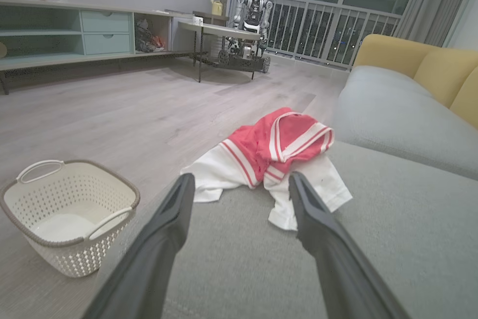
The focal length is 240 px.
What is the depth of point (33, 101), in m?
1.36
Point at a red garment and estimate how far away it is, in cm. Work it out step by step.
Location: (288, 138)
Opposite edges: (242, 166), (313, 118)
Apparent span = √((313 − 242)² + (166 − 118)²) = 86 px
Actual span ≈ 12.9 cm
Depth = focal length × actual span ÷ apparent span = 240 × 12.9 ÷ 86 = 36.0 cm
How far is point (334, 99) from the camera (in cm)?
249.8
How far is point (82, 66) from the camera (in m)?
2.09
